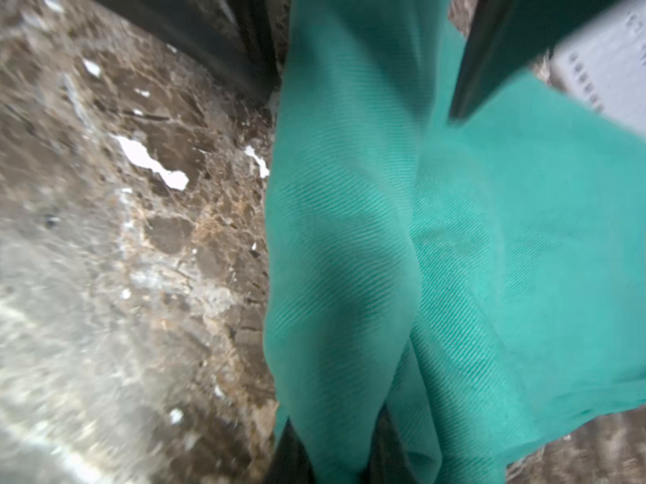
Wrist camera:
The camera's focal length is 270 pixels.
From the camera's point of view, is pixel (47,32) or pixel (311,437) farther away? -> pixel (47,32)
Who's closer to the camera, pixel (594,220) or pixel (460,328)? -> pixel (460,328)
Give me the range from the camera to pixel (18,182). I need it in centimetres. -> 10.3
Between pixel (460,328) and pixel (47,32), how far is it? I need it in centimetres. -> 20.7
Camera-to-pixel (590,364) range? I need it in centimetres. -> 17.7
